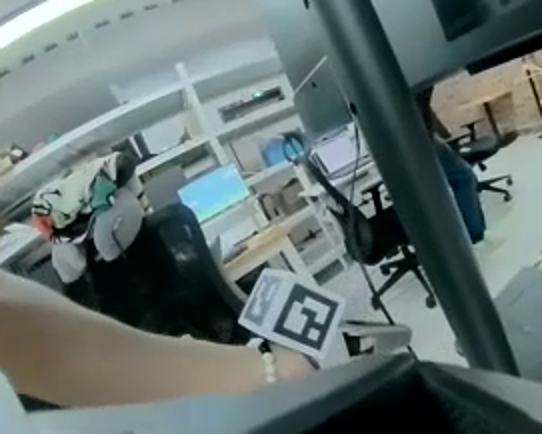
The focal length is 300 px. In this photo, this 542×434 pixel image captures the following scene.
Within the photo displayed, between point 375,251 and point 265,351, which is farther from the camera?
point 375,251

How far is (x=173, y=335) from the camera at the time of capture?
3.575 feet

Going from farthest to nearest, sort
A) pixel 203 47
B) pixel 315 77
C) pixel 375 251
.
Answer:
1. pixel 203 47
2. pixel 375 251
3. pixel 315 77

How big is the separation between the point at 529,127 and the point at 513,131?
0.813ft

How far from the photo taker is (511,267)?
1.218 meters

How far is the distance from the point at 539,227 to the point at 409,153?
1.834m

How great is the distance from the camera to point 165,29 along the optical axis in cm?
273.7

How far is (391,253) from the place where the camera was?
1.533m

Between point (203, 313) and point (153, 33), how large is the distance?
2.704 m

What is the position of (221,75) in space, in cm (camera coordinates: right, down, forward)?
(-43.1, -104.5, 230.2)

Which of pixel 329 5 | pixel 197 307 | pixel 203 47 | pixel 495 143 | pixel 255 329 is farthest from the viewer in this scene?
pixel 203 47

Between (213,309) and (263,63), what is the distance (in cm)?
201.3

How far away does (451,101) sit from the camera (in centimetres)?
392.0

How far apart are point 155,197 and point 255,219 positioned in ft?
2.062

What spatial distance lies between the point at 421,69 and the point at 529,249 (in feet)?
5.311

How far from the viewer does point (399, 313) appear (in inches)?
59.67

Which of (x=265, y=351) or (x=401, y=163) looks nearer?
(x=401, y=163)

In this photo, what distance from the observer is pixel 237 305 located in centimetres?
112.7

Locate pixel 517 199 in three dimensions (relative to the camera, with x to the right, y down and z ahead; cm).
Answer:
(181.9, -12.3, 175.0)

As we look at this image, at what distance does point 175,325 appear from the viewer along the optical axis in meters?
1.086

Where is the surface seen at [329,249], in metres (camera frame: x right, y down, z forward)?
(0.460, 0.267, 2.493)

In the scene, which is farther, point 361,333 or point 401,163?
point 361,333

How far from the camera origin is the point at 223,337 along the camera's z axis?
111.9 centimetres
